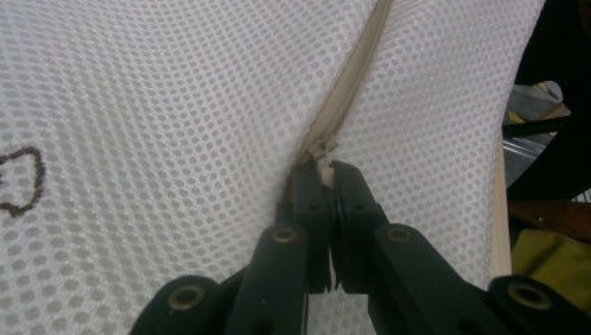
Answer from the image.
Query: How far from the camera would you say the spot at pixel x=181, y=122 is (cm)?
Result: approximately 13.6 cm
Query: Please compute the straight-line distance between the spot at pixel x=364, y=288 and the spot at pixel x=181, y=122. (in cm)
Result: approximately 10.4 cm
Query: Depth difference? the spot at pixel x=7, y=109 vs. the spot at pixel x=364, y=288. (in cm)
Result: approximately 3.0 cm
